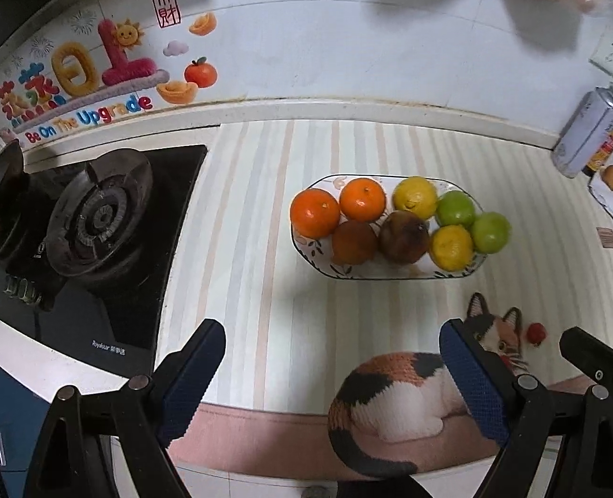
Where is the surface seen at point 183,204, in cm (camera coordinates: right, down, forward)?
(-19.6, -6.9, 42.8)

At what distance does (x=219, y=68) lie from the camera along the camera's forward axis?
40.9 cm

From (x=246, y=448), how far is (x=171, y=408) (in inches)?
11.17

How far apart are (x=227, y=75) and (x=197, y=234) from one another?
27.5 centimetres

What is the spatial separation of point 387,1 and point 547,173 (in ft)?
1.506

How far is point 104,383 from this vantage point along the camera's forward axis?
12.22 inches

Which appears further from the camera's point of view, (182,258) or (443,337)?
(182,258)

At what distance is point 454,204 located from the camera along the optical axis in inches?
13.49

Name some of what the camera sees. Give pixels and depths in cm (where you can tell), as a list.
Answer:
- calico cat mat (395, 396): 29.8 cm
- gas stove (92, 221): 40.6 cm
- oval patterned plate (310, 257): 35.5 cm
- spray can (585, 131)

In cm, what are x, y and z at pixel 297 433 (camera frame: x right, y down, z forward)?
(-1.5, 21.2, 28.6)

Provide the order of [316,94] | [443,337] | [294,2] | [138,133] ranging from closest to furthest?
1. [443,337]
2. [294,2]
3. [316,94]
4. [138,133]

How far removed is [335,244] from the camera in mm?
338

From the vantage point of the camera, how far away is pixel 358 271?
34.8 cm

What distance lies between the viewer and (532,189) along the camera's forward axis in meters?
0.415

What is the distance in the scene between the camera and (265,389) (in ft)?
1.021

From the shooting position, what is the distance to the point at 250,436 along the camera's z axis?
28.6 centimetres

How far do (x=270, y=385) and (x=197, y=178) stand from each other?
338mm

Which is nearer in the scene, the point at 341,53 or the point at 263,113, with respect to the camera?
the point at 341,53
